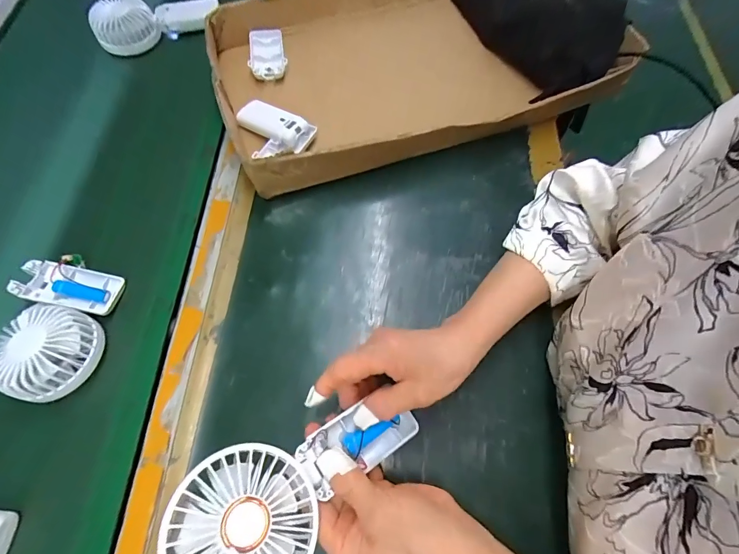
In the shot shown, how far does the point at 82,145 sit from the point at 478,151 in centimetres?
53.9

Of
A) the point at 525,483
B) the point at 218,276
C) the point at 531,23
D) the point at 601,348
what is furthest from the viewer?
the point at 531,23

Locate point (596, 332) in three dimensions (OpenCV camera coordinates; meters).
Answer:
(0.170, 0.042, 0.279)

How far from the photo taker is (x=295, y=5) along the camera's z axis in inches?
24.05

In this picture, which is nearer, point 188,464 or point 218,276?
point 188,464

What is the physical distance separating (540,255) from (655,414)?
0.14 metres

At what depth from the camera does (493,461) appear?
33.3 cm

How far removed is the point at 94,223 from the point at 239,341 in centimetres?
35.3

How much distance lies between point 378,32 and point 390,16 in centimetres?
4.2

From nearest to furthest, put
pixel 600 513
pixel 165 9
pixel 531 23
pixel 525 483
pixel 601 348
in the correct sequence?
pixel 600 513, pixel 601 348, pixel 525 483, pixel 531 23, pixel 165 9

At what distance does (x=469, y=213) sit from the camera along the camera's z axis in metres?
0.45

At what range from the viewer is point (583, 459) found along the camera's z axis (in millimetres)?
267

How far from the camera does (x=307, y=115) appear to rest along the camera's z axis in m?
0.91

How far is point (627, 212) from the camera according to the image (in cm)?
28.3

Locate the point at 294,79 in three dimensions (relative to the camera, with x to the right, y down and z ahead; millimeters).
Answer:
(-159, -422, 795)

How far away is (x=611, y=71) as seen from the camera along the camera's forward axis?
0.46 metres

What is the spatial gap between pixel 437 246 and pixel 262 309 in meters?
0.20

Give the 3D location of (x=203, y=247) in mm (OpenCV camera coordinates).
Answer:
(-186, -33, 417)

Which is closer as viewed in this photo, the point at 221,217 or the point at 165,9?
the point at 221,217

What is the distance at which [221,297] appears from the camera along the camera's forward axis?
1.277 ft

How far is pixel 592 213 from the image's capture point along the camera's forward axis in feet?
1.05

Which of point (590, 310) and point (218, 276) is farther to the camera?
point (218, 276)

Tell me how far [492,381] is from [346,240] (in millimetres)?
212
